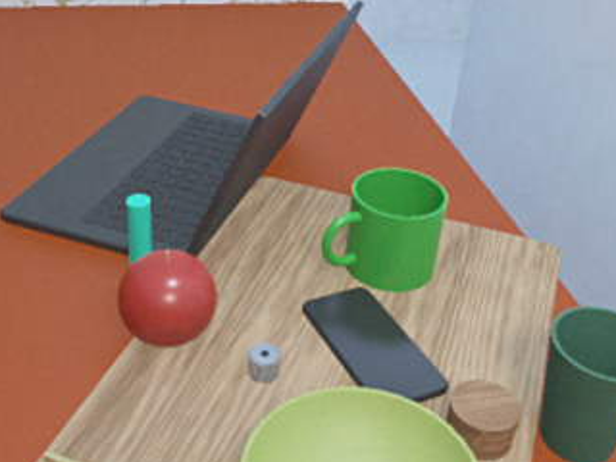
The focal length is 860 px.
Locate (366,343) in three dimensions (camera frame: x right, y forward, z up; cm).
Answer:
(5.0, 73.7, -9.5)

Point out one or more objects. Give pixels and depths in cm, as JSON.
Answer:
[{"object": "gear", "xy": [264, 362], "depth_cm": 69.0}, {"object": "laptop", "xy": [170, 164], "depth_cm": 94.9}]

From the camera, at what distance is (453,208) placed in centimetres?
94.2

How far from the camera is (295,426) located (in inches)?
24.78

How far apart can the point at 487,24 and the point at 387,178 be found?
774 millimetres

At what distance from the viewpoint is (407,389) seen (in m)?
0.69

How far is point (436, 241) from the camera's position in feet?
2.63

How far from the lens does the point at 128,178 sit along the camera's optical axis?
0.92 meters

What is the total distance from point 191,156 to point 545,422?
49.2cm

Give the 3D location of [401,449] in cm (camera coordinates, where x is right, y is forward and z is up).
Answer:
(6.8, 63.5, -15.8)

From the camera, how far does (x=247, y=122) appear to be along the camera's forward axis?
3.438 feet

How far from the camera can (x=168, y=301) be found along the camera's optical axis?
68.0cm

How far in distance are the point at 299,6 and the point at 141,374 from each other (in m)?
0.90

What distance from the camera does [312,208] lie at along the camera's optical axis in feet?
3.02
